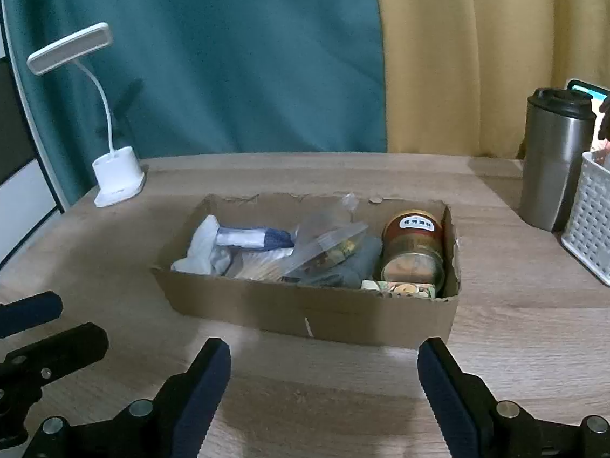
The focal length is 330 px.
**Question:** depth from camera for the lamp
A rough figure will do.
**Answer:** approx. 53 centimetres

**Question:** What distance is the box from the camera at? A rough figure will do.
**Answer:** approx. 23 centimetres

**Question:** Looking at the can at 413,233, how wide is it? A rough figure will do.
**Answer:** approx. 5 centimetres

